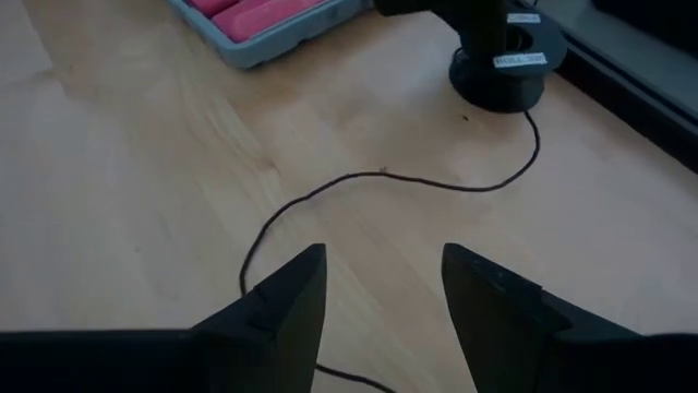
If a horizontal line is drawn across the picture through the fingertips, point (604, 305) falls below it.
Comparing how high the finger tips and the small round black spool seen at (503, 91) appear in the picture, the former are lower.
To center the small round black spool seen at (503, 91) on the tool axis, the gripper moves 9.0 cm to the right and 3.9 cm up.
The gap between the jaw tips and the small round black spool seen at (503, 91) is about 17.8 cm.
